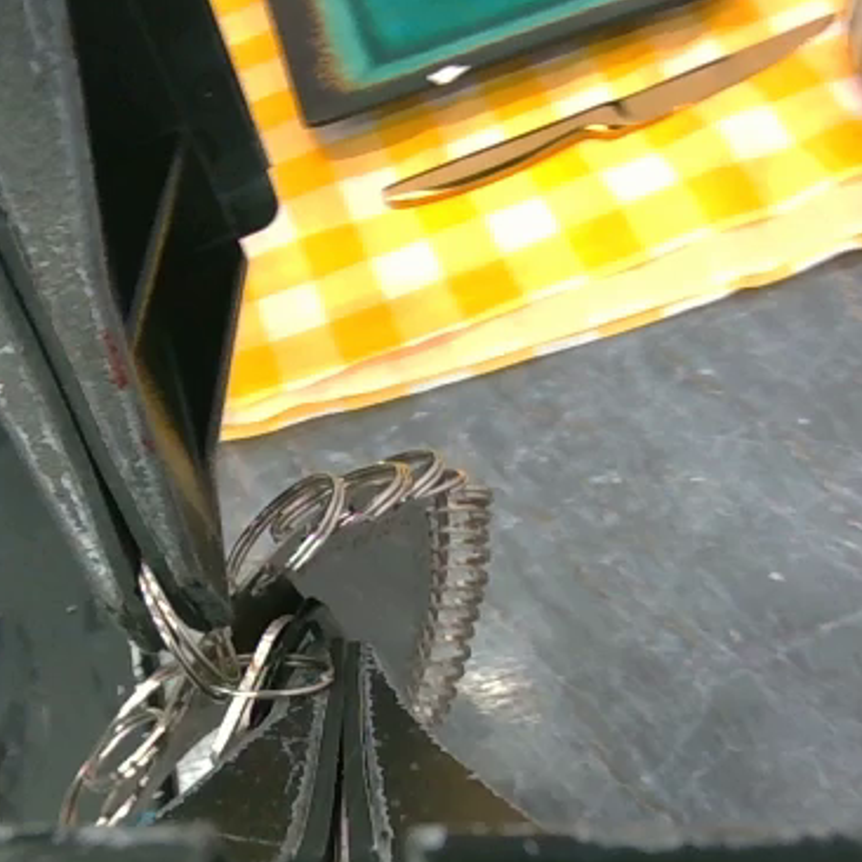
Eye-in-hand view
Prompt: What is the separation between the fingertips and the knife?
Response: approximately 347 mm

